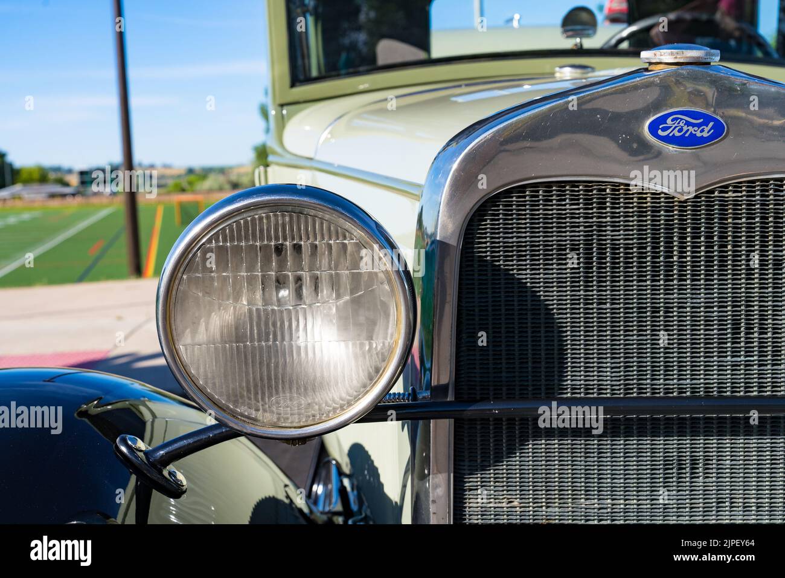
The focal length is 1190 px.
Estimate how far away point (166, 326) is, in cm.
109.4
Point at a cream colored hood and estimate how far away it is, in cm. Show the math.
Location: (406, 122)
Opposite edges: (288, 148), (620, 70)
Span in pixels = √((620 − 288)² + (148 − 70)²) = 341 px
Actual span ≈ 45.5 cm
Distance = focal length × actual span ÷ span in pixels = 1190 × 45.5 ÷ 341 = 158.8 cm
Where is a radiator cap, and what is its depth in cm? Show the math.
Location: (680, 54)
Opposite edges: (640, 55), (719, 54)
Span in pixels = √((719 − 640)² + (55 − 54)²) = 79 px
Actual span ≈ 7.7 cm
Distance = focal length × actual span ÷ span in pixels = 1190 × 7.7 ÷ 79 = 116.0 cm
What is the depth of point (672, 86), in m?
1.139
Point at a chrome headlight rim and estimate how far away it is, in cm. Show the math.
Location: (278, 201)
Opposite edges: (179, 239), (405, 361)
Span in pixels = √((405 − 179)² + (361 − 239)²) = 257 px
Actual span ≈ 23.4 cm
Distance = focal length × actual span ÷ span in pixels = 1190 × 23.4 ÷ 257 = 108.4 cm
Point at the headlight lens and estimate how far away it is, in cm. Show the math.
Location: (289, 314)
Opposite edges: (201, 403), (374, 224)
Span in pixels = √((374 − 201)² + (403 − 224)²) = 249 px
Actual span ≈ 23.1 cm
Distance = focal length × actual span ÷ span in pixels = 1190 × 23.1 ÷ 249 = 110.4 cm
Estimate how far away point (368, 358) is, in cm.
111.3
